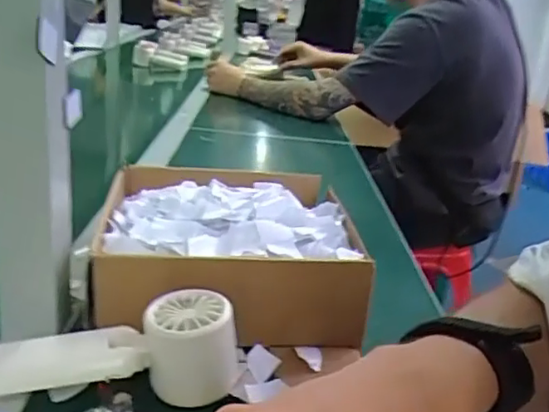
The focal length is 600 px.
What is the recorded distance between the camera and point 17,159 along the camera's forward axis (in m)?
0.40

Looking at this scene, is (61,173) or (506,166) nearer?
(61,173)

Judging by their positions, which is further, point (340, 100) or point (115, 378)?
point (340, 100)

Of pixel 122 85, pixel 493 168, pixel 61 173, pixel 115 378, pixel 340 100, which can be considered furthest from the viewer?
pixel 122 85

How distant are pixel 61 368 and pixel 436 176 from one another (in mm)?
1091

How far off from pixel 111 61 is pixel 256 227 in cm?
172.4

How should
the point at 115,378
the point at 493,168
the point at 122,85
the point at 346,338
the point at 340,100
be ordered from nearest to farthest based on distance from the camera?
the point at 115,378
the point at 346,338
the point at 340,100
the point at 493,168
the point at 122,85

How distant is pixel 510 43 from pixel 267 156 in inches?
25.15

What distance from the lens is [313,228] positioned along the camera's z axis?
471 mm

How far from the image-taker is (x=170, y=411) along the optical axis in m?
0.36

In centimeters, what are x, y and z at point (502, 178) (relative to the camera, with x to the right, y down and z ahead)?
(52.4, -6.4, 140.5)

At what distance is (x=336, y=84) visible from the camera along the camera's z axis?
122.8 centimetres

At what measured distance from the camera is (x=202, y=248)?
42.9 centimetres

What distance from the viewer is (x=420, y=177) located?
1310mm

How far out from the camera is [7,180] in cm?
41.5

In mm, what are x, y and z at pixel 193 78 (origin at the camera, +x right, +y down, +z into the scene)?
(-286, -448, 2084)

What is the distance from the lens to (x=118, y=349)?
0.36m

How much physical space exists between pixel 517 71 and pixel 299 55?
531mm

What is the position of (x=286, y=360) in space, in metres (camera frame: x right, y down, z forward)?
(0.008, 0.107, 0.413)

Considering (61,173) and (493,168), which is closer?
(61,173)

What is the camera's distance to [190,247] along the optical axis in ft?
1.39

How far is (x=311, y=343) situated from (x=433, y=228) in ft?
3.28

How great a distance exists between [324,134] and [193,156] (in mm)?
252
